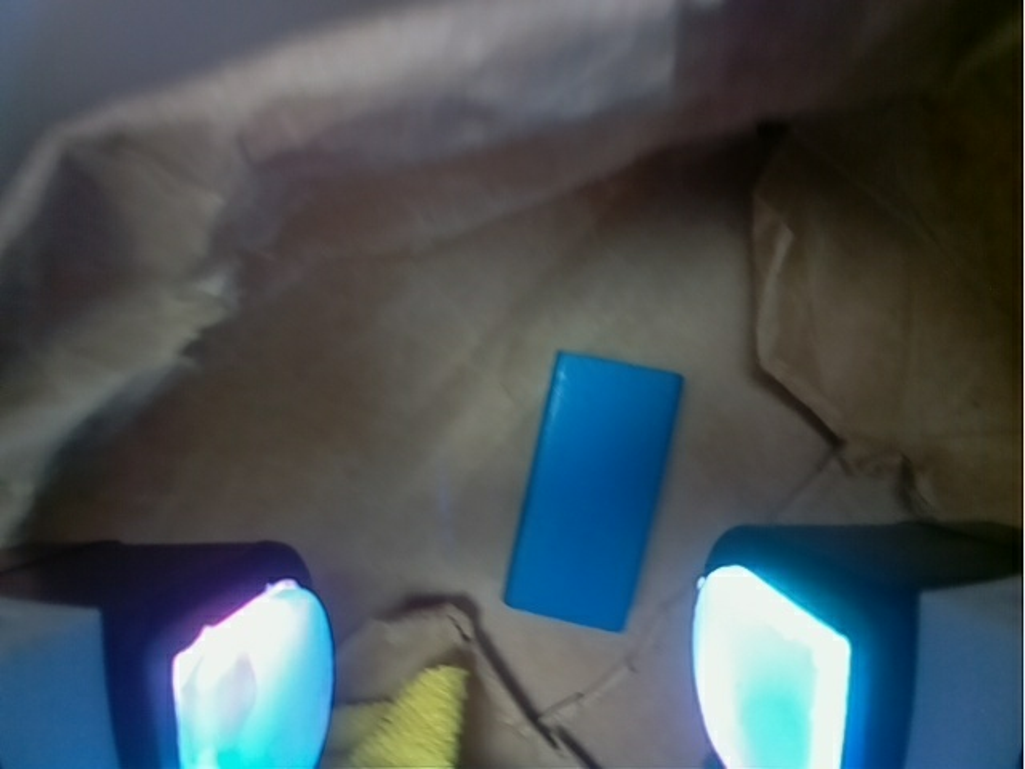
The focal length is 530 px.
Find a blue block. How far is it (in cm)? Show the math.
Position in the image: (610, 412)
Opposite edges: (564, 619), (622, 364)
Span in pixels = √((622 - 564)² + (619 - 364)²) = 262 px
True span ≈ 6.0 cm
Depth = focal length · true span / span in pixels = 530 · 6.0 / 262 = 12.1 cm
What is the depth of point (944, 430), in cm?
11.9
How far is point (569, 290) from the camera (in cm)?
13.3
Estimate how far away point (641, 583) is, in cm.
13.0
